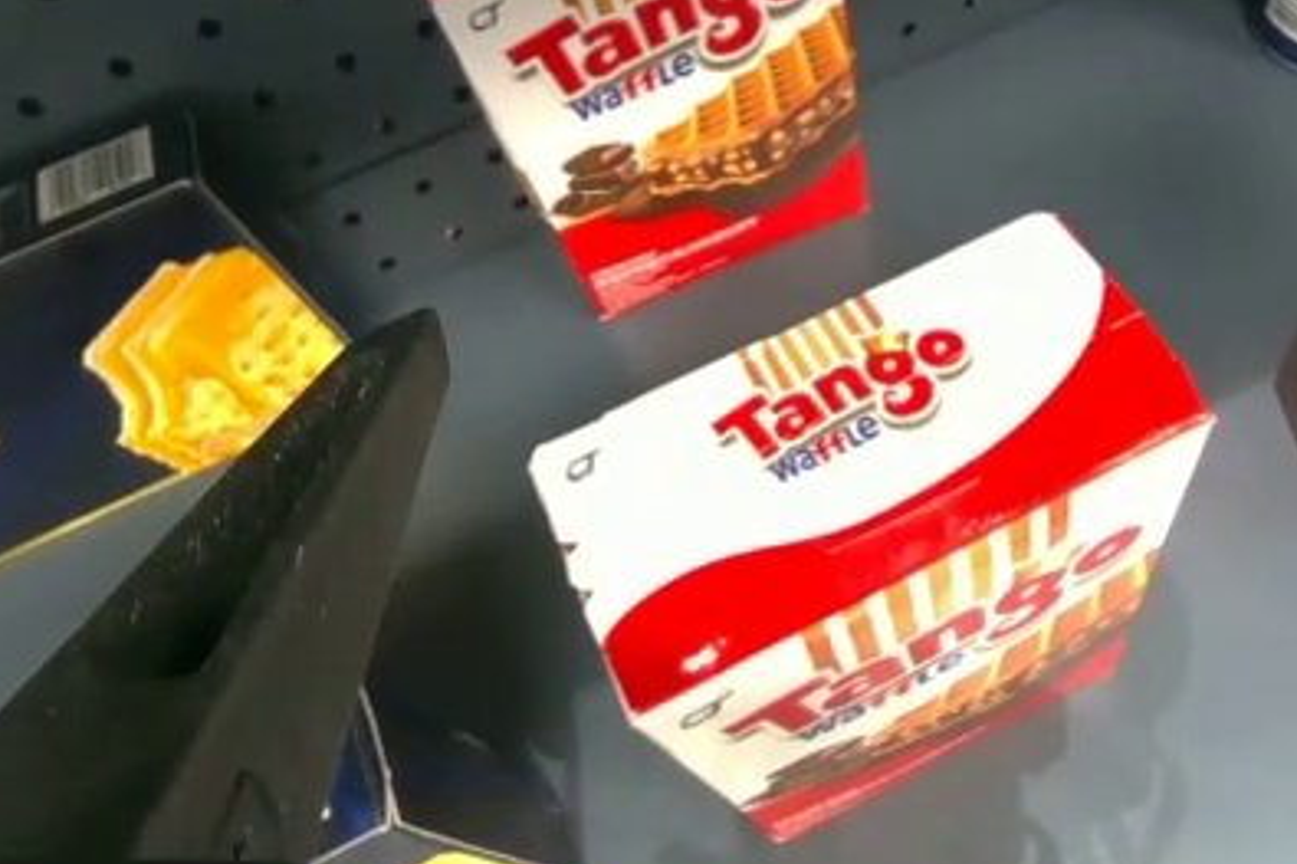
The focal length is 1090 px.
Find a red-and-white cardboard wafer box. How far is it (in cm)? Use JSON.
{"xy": [861, 517], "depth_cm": 16.0}
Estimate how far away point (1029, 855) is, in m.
0.26
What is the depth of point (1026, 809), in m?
0.27
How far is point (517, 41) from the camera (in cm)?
26.0
